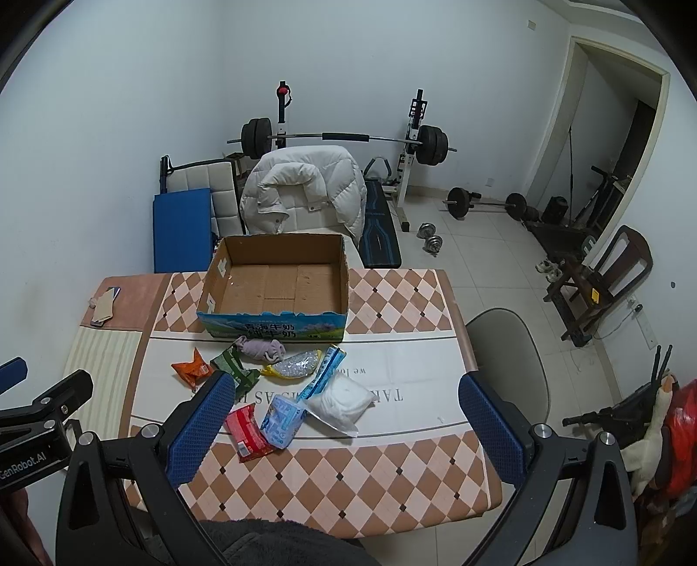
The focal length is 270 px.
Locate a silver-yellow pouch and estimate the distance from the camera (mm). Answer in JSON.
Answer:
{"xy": [296, 364], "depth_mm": 528}

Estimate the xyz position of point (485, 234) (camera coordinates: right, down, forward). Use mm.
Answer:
(1187, -507, 2067)

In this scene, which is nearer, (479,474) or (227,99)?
(479,474)

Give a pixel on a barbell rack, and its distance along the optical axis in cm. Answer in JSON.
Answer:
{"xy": [344, 137], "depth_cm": 162.4}

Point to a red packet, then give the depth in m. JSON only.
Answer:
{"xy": [249, 432], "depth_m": 0.423}

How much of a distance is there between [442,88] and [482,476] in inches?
89.09

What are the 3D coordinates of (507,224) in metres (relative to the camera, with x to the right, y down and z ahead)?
(1.557, -0.665, 2.228)

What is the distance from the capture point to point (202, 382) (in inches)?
19.67

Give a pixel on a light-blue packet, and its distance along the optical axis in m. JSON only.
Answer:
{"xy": [281, 419], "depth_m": 0.435}

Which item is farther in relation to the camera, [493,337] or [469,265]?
[469,265]

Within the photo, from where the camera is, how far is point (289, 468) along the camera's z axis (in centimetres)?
41.4

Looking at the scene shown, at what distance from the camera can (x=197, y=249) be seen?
1.01 meters

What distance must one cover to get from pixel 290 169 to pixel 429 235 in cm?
119.5

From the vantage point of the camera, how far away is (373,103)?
64.00 inches

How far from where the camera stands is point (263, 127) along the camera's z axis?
1427mm

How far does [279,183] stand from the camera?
40.99 inches

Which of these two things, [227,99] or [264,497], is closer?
[264,497]

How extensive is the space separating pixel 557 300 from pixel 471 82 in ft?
5.97

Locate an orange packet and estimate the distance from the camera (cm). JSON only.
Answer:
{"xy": [191, 370], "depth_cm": 47.6}

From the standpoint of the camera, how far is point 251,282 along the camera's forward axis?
677 mm

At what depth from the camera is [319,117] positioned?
5.519 feet

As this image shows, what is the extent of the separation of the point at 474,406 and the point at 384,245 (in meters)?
1.61

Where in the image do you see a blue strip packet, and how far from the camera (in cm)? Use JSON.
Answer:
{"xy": [324, 376], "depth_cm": 52.6}
